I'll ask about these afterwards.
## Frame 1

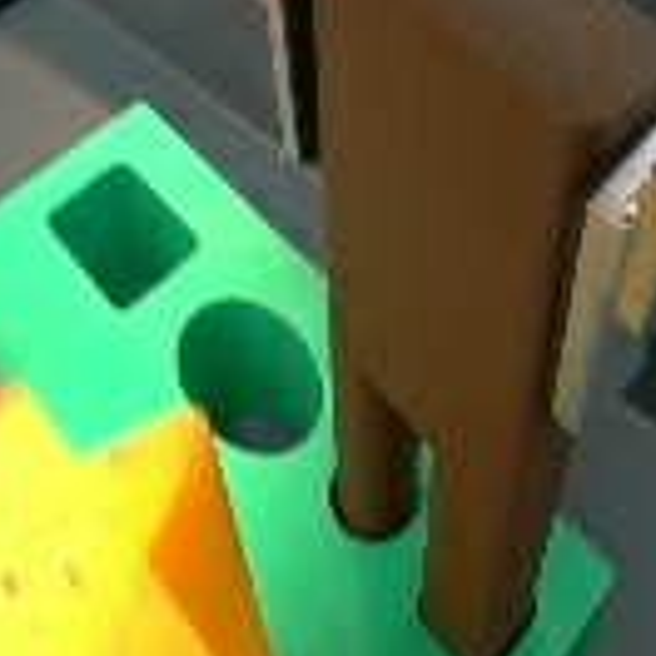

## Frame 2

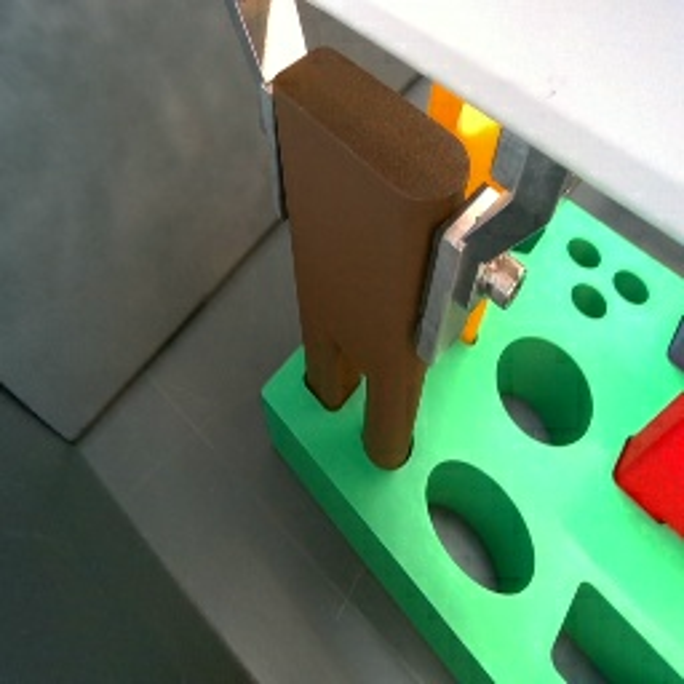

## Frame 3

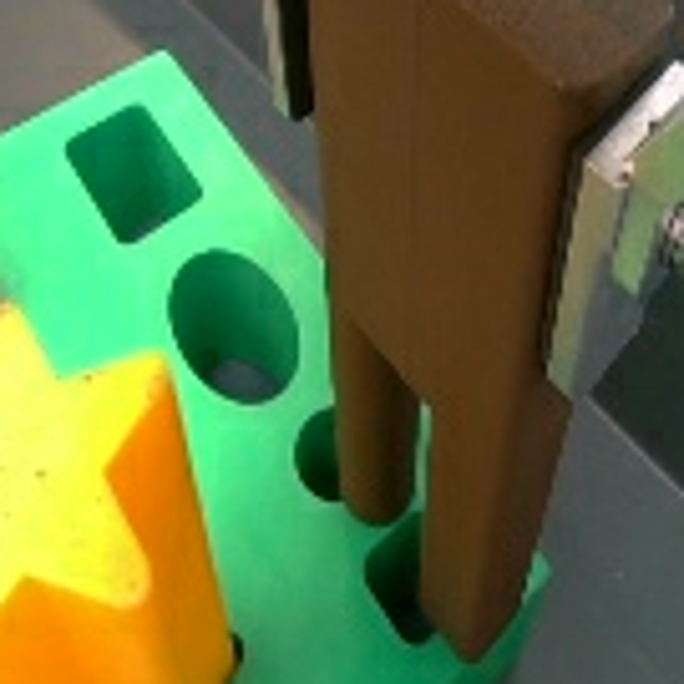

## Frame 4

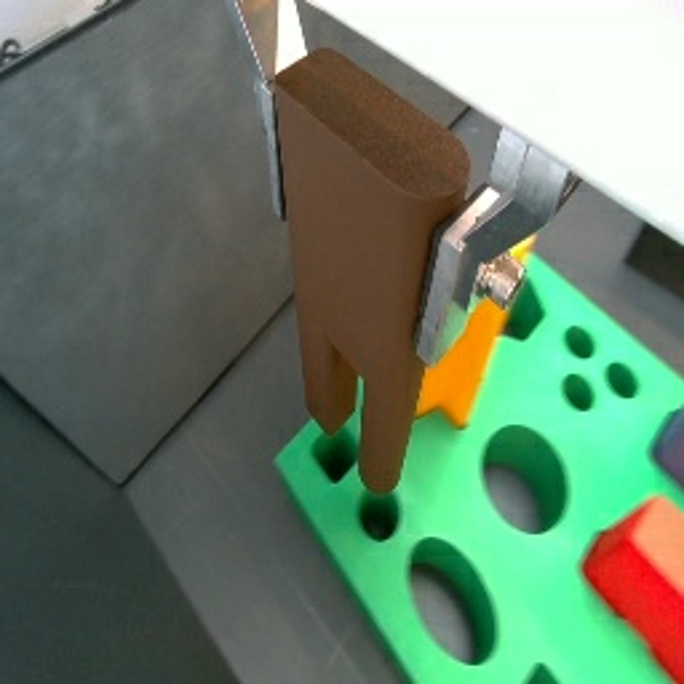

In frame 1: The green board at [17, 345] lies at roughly 10.4 inches from the camera.
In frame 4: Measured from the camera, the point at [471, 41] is 2.9 inches away.
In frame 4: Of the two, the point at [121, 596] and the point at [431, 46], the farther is the point at [121, 596].
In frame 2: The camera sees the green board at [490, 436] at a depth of 8.6 inches.
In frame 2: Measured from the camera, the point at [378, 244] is 5.0 inches away.
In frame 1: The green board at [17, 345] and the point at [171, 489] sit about 6.7 inches from each other.
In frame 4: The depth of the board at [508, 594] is 9.0 inches.
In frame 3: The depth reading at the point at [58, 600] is 5.0 inches.
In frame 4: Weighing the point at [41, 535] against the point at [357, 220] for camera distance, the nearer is the point at [357, 220].
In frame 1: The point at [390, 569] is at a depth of 8.4 inches.
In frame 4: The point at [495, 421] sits 10.7 inches from the camera.
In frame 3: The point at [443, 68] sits 4.7 inches from the camera.
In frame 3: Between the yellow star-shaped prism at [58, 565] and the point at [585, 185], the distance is 3.5 inches.
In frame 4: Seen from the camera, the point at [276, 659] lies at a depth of 10.4 inches.
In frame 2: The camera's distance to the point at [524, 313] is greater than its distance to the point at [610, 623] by 2.5 inches.
